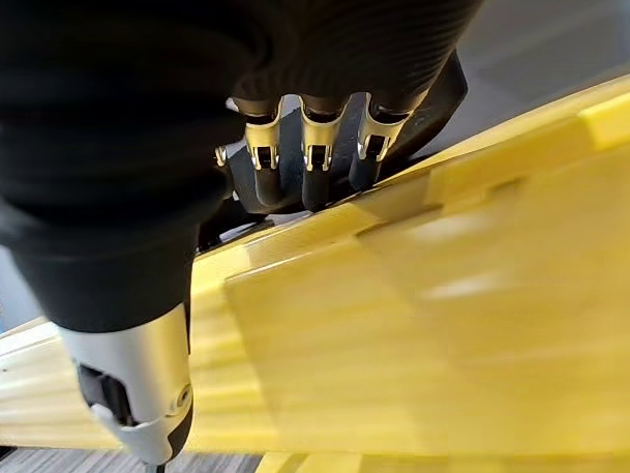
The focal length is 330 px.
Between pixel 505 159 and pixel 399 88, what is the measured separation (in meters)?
0.03

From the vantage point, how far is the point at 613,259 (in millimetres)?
74

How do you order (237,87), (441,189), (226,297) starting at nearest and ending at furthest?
(237,87) → (441,189) → (226,297)

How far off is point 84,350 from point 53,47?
59 millimetres

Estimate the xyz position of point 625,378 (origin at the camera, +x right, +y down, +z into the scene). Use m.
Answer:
(0.072, 0.033, 0.078)

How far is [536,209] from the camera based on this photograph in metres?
0.08

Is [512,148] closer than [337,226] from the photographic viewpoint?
Yes

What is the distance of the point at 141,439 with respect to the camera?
0.273 ft

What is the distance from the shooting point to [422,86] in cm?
8.7

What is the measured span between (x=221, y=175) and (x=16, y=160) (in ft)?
0.10

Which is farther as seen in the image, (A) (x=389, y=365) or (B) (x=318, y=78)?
(A) (x=389, y=365)

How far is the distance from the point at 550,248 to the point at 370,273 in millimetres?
43

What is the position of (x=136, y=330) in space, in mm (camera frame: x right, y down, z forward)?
(-38, 20, 66)

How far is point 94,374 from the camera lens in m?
0.07

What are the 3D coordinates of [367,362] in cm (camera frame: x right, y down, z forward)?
(1.7, 4.1, 10.4)

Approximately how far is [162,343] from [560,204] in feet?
0.31

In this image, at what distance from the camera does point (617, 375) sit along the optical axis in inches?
3.08

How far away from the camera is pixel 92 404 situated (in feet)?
0.25

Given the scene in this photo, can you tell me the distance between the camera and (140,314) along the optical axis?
6.4 cm

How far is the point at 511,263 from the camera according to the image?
0.08 m

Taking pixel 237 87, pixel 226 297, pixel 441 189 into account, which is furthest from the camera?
pixel 226 297

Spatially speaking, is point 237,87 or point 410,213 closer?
point 237,87
